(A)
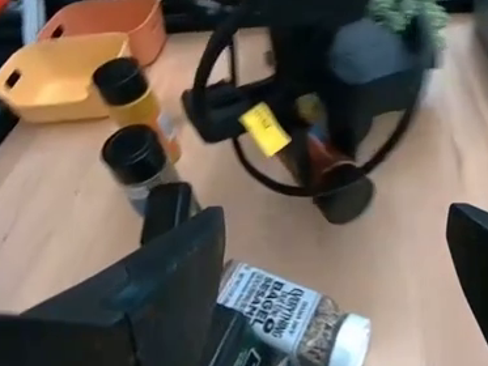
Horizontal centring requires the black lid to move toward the right.
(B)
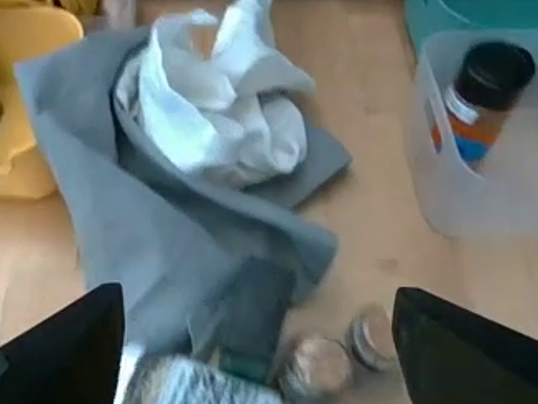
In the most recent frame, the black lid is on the right.
